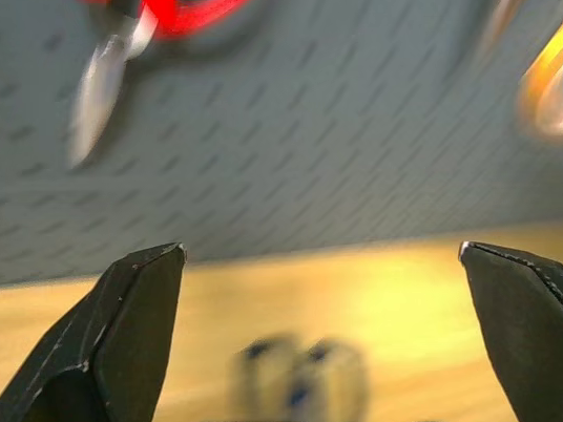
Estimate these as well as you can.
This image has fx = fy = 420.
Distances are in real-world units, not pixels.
From the spot at pixel 209,113 to the spot at pixel 25,371 it is 19.1cm.
Seen from the camera, the spot at pixel 209,113 lies at a depth of 23.5cm.
The image puts the spot at pixel 46,2 at a depth of 17.1cm.
